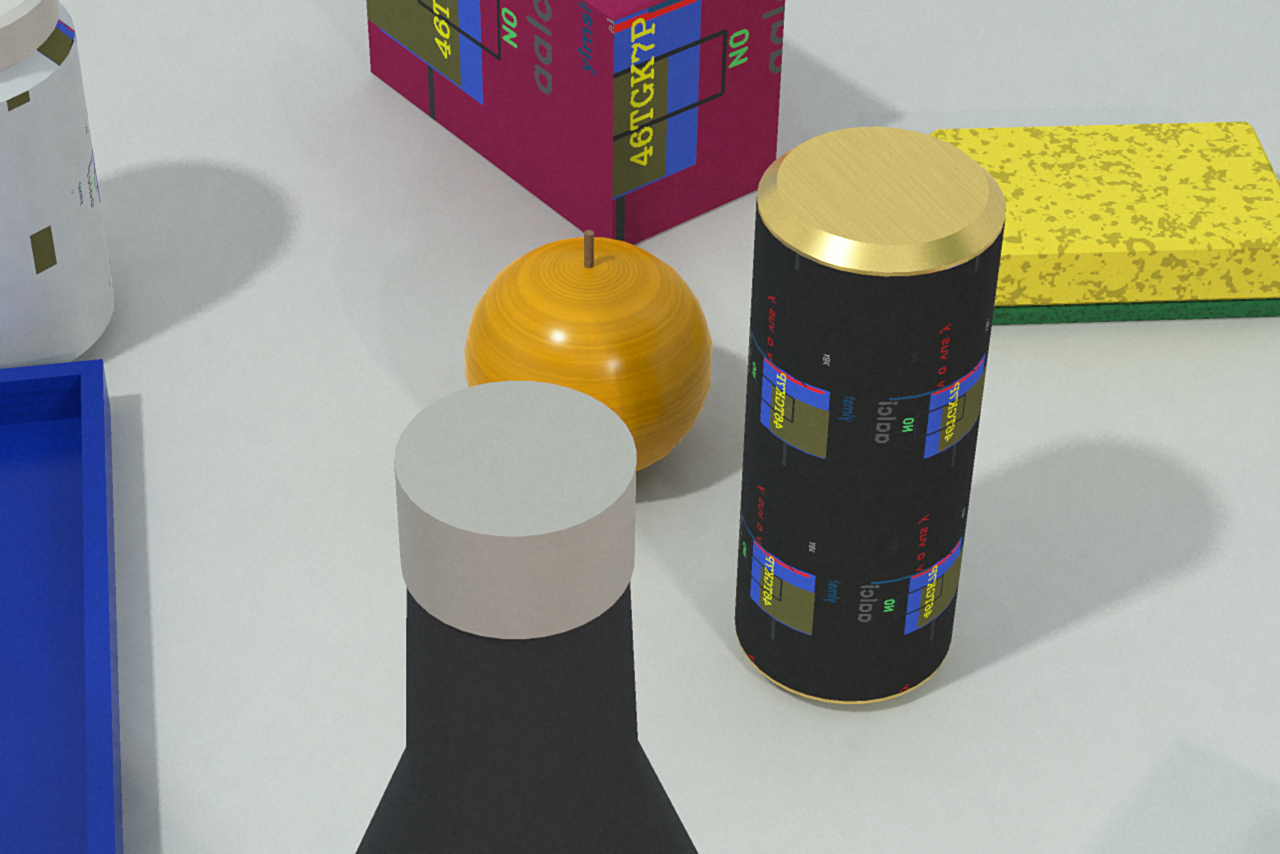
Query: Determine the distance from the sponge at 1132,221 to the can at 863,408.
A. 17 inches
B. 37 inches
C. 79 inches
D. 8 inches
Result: D
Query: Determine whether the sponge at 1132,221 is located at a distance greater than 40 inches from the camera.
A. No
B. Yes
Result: A
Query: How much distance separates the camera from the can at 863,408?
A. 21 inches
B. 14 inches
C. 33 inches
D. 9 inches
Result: A
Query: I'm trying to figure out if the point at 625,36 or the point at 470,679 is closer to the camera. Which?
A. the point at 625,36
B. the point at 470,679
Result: B
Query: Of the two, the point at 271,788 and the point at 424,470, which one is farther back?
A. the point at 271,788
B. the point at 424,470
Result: A
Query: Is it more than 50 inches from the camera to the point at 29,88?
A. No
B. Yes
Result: A
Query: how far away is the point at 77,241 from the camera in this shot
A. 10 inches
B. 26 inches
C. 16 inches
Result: B
